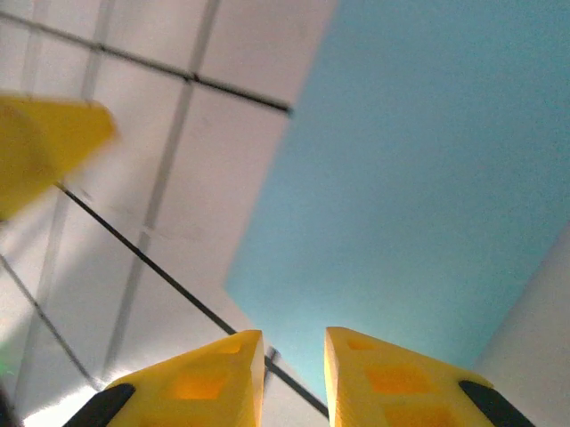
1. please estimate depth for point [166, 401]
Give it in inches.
2 in
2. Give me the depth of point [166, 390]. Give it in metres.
0.06 m
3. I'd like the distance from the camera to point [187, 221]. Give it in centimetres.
18 cm
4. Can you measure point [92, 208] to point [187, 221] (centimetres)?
9 cm
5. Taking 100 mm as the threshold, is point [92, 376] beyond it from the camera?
yes
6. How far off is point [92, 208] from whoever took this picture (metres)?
0.23 m
